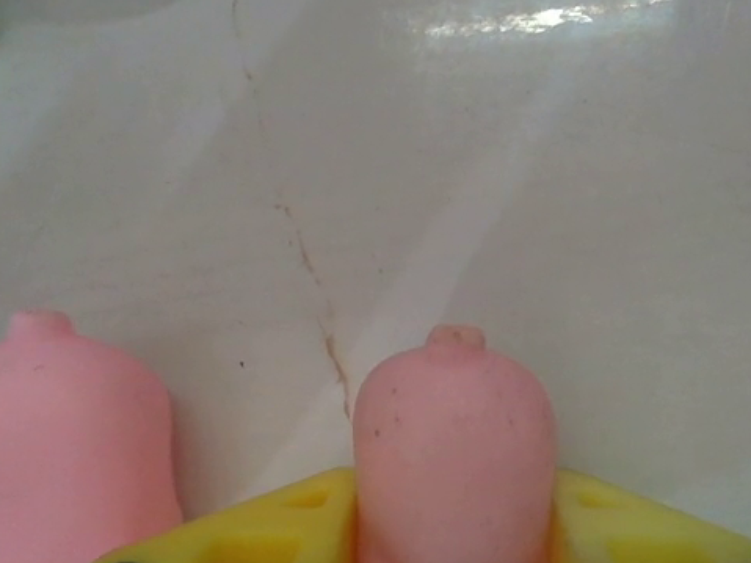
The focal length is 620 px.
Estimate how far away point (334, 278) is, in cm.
10.2
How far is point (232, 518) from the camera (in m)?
0.07
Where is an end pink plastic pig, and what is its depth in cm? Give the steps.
Pixel: (455, 439)
Endpoints: (358, 492), (551, 492)
Span in pixels = 551 - 358 = 193 px
Actual span ≈ 2.5 cm
Distance from the camera = focal length · actual span / span in pixels = 620 · 2.5 / 193 = 8.0 cm
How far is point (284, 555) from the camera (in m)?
0.07
